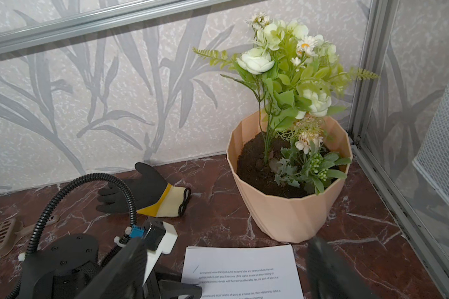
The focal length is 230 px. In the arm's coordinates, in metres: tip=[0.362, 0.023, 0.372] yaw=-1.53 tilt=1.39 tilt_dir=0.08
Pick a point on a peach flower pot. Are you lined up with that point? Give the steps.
Peach flower pot: at (291, 220)
Where the gripper would land if lowered straight down: below the picture
Gap right in the picture ≈ 0.049 m
Gap up in the picture ≈ 0.143 m
Picture right, in the arm's axes = (cos(yaw), sin(yaw)) = (cos(-1.53), sin(-1.53)) = (0.041, -0.999)
Picture up, in the arm's axes = (-sin(yaw), cos(yaw)) = (0.999, 0.041)
Move = gap right × picture right + gap up × picture up = 0.049 × (0.041, -0.999) + 0.143 × (0.999, 0.041) = (0.145, -0.043) m
Goal = tip + move = (0.362, 0.023) + (0.145, -0.043) = (0.507, -0.020) m
Length of the move = √(0.145² + (-0.043)²) = 0.151 m
Lined up (within 0.02 m)? 0.151 ≥ 0.02, so no
